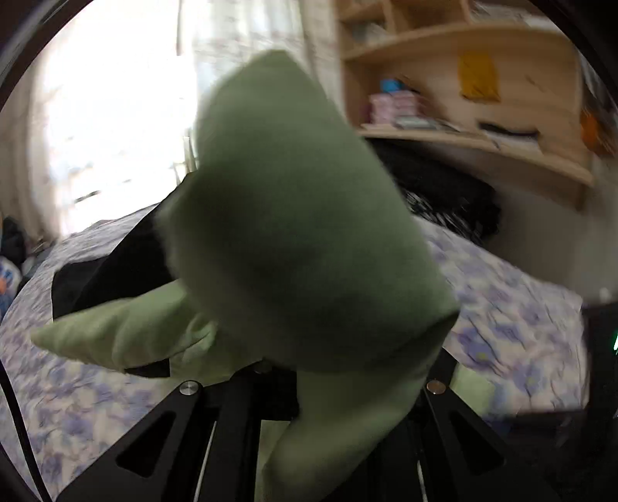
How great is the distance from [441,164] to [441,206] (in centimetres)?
18.0

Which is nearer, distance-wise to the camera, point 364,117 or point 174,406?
point 174,406

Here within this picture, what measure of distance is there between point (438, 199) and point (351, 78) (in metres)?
0.847

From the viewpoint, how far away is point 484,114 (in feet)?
2.338

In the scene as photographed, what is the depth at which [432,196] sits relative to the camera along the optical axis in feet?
2.883

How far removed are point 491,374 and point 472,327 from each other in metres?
0.083

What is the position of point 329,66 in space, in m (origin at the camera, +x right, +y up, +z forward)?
(0.126, 1.118, 1.017)

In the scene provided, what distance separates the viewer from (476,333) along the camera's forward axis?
255mm

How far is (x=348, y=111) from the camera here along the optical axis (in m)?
1.125

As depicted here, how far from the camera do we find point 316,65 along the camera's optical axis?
0.991 m

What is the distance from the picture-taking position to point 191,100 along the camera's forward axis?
0.931 metres

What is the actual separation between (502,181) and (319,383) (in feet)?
3.741

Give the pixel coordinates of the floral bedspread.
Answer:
(514,321)

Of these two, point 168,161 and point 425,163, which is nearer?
point 425,163

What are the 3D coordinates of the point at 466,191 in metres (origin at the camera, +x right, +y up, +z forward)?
(0.614, 0.274, 0.741)

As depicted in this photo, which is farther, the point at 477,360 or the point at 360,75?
the point at 360,75

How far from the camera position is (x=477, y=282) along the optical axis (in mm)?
350

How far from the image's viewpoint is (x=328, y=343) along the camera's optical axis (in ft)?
0.169
